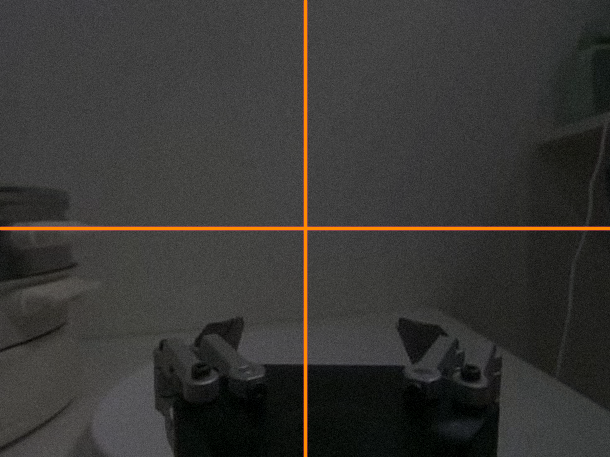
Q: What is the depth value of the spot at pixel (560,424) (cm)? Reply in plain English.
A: Looking through the camera, the spot at pixel (560,424) is about 33.1 cm away.
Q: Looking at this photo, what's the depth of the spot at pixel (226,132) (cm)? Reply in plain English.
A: The distance between the lens and the spot at pixel (226,132) is 70.8 cm.
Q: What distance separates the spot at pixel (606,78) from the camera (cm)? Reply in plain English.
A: By my estimate, the spot at pixel (606,78) is 69.1 cm from the camera.
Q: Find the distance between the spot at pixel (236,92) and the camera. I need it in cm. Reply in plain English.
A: From the lens, the spot at pixel (236,92) is about 70.5 cm away.
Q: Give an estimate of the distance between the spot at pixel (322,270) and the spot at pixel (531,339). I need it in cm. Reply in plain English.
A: Going straight from the spot at pixel (322,270) to the spot at pixel (531,339) covers 42.2 cm.
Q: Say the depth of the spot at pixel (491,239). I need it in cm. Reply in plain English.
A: In this image, the depth of the spot at pixel (491,239) is roughly 75.4 cm.
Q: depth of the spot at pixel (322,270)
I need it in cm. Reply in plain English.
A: Along the camera's viewing axis, the spot at pixel (322,270) is 73.3 cm out.
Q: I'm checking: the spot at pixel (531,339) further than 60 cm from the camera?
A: yep
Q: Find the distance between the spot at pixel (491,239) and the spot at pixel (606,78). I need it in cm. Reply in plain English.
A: The direct distance between the spot at pixel (491,239) and the spot at pixel (606,78) works out to 32.9 cm.
